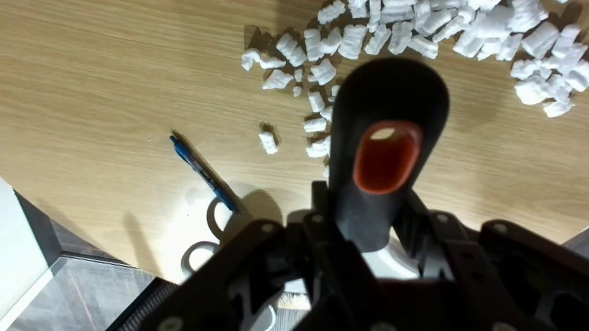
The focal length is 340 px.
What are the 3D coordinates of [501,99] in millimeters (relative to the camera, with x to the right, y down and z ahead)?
(207, -69, 343)

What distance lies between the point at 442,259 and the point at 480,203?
36.3 centimetres

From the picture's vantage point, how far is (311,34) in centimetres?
32.9

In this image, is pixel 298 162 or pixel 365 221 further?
pixel 298 162

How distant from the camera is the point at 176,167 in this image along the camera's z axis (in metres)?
0.45

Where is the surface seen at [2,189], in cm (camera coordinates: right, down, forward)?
(-125.2, 9.5, 143.5)

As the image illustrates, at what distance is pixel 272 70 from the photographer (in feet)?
1.18

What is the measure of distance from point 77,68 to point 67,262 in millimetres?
1941

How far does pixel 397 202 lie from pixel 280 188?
310 millimetres

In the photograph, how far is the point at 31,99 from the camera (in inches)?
16.51

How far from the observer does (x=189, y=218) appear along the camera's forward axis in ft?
1.62

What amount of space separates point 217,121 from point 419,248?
31.4cm

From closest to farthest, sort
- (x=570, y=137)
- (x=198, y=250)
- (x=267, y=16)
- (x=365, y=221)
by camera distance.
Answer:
(x=365, y=221)
(x=267, y=16)
(x=570, y=137)
(x=198, y=250)

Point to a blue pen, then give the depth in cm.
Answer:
(202, 172), 43.5 cm

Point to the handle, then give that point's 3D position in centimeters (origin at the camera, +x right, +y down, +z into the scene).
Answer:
(390, 100), at (2.7, -1.9, 9.9)

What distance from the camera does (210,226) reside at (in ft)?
1.63

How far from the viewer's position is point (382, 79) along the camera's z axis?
0.10 meters

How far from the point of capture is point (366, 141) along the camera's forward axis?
110 millimetres

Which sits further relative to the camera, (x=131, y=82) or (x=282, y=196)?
(x=282, y=196)
